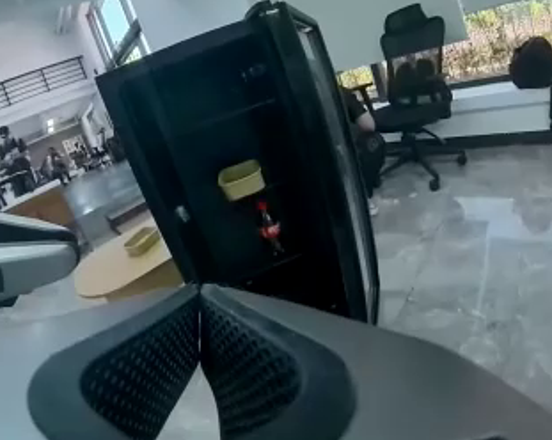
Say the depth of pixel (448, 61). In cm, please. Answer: 168.8 centimetres.
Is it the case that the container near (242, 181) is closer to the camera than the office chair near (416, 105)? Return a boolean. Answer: True
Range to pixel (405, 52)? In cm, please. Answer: 164.7 centimetres.
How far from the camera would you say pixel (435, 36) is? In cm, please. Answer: 144.8 centimetres.
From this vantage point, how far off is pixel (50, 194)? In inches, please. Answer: 69.0 inches.
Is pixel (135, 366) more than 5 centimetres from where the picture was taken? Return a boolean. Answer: True
